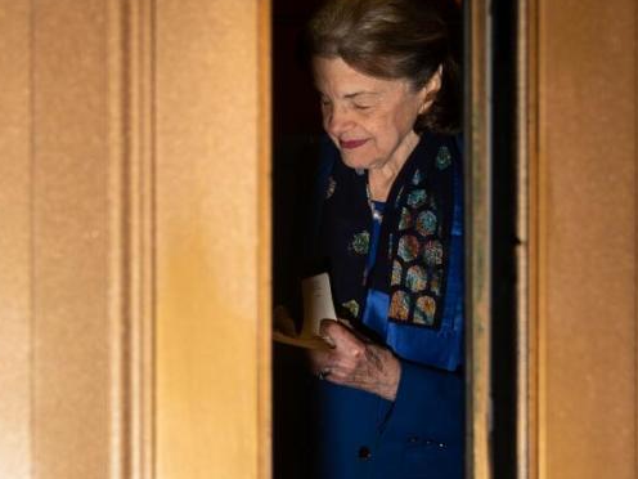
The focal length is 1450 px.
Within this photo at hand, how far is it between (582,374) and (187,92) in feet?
1.72

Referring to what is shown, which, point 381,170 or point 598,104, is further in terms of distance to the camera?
point 381,170

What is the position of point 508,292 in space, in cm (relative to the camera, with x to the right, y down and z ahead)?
(21, 6, 158)

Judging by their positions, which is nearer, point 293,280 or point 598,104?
point 598,104

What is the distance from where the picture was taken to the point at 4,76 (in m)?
1.52

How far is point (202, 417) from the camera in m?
1.53

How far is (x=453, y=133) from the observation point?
238 cm

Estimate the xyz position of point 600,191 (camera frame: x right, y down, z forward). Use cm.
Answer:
(31, -5, 158)

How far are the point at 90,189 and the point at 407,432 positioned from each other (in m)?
0.91

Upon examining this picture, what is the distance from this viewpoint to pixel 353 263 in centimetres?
238

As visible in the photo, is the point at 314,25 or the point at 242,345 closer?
the point at 242,345

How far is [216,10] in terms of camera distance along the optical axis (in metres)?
1.54

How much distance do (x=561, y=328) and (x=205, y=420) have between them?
1.31 feet

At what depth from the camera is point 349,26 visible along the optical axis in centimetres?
233

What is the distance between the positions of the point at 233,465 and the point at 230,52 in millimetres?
437

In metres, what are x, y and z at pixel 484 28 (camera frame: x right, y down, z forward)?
(0.18, -0.23, 1.59)

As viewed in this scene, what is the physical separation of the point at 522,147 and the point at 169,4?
408 millimetres

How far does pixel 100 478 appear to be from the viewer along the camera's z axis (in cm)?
152

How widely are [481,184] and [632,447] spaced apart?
33 centimetres

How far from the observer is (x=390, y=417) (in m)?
2.28

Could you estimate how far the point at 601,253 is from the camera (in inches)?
62.3
